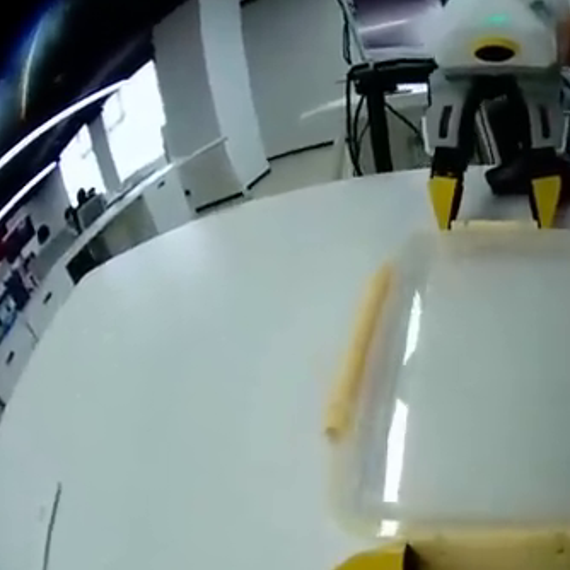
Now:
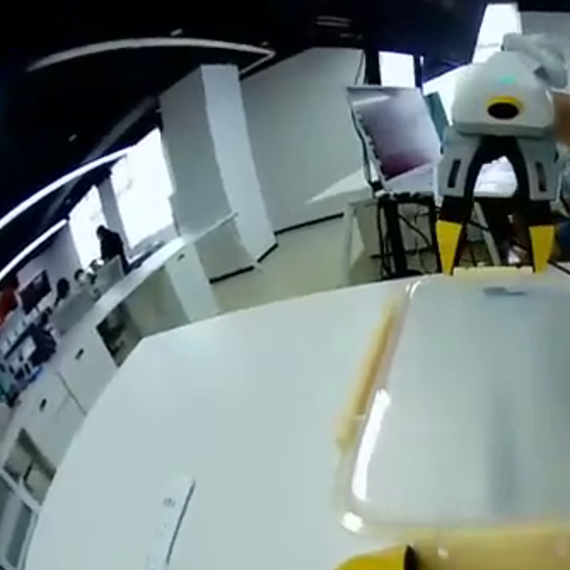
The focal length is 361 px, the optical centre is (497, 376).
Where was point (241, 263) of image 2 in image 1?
[229, 190]
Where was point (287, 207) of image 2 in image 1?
[281, 129]
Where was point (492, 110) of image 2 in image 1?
moved
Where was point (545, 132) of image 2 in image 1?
moved
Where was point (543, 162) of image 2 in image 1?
moved
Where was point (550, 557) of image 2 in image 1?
moved
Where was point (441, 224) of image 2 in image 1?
moved
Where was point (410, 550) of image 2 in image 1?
on the gripper
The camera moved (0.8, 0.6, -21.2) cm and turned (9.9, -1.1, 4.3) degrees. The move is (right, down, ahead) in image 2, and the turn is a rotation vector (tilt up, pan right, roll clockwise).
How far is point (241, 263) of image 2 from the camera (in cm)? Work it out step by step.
In image 1: (229, 190)
Lens distortion: too large to triangulate
Depth ~ 301.6 cm
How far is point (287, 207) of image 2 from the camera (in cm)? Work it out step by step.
In image 1: (281, 129)
Lens distortion: too large to triangulate
Depth ~ 368.4 cm
